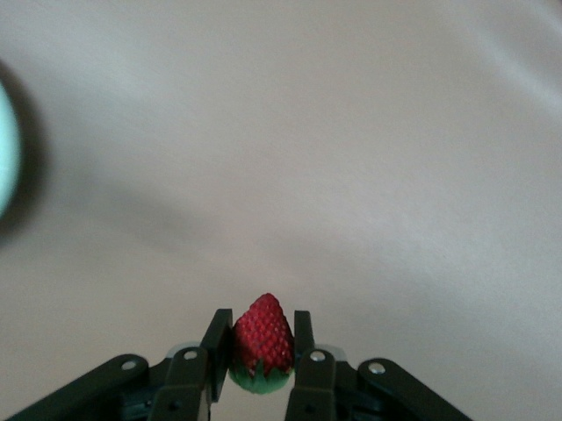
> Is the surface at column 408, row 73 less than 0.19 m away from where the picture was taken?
nope
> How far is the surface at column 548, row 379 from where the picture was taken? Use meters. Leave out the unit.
0.343
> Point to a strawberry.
column 261, row 338
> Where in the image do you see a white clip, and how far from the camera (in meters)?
no white clip visible
